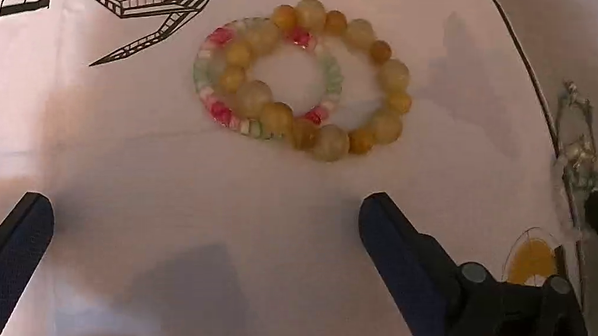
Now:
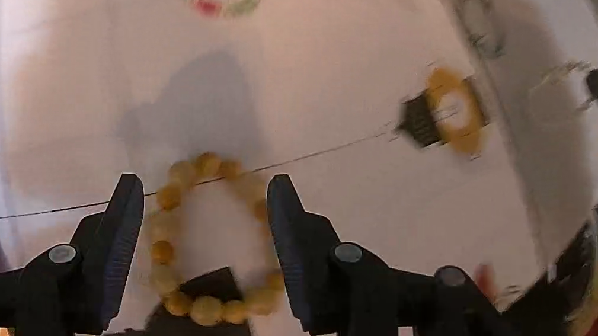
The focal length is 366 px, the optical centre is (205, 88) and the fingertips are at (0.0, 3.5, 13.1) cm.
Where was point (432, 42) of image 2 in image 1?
[526, 204]
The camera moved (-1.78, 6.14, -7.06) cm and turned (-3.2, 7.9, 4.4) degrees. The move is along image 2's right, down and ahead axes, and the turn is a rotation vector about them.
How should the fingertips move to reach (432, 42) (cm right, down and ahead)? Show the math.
In image 1: (526, 204)
Lens distortion: too large to triangulate
Depth ≈ 19.8 cm
Right of the camera ≈ 14.3 cm
Down from the camera ≈ -2.9 cm
From the fingertips = (right, down, depth) - fingertips = (14.3, -2.9, 19.8) - (0.0, 3.5, 13.1) = (14.3, -6.4, 6.7) cm
Would the fingertips close on that exact spot? no
